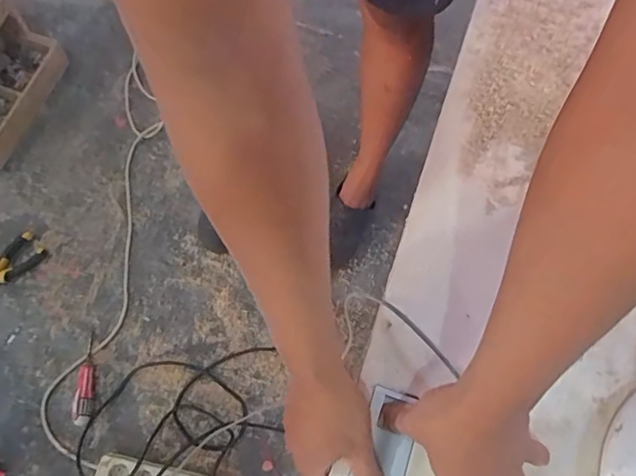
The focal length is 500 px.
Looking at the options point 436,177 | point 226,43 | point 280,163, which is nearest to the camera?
point 226,43

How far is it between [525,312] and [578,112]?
11.1cm

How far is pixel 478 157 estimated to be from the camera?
0.585m

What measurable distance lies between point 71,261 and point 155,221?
0.205 metres

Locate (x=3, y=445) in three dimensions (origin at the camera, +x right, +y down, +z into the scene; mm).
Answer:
(-616, 407, 927)

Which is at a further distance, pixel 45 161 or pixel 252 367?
pixel 45 161

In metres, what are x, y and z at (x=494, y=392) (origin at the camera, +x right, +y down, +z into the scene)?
(0.117, 0.103, 0.329)

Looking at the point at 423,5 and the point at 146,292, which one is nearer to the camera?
the point at 423,5

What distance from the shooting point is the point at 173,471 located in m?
0.843

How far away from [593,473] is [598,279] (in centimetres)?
30.5

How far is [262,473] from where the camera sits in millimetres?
939

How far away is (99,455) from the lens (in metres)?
0.923

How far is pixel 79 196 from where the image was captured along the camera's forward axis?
1171 mm

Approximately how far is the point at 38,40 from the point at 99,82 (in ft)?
0.536

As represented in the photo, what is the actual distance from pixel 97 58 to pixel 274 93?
1.221 meters

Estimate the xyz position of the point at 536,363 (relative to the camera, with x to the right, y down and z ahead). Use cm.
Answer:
(13.4, 7.8, 30.7)

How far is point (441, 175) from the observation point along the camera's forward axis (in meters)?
0.573

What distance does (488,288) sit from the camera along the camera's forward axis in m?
0.521

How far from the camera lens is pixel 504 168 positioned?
579 millimetres

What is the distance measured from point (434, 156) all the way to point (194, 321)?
67.8cm

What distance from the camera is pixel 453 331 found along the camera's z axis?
0.494m

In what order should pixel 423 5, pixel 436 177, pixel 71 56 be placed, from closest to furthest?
pixel 436 177
pixel 423 5
pixel 71 56
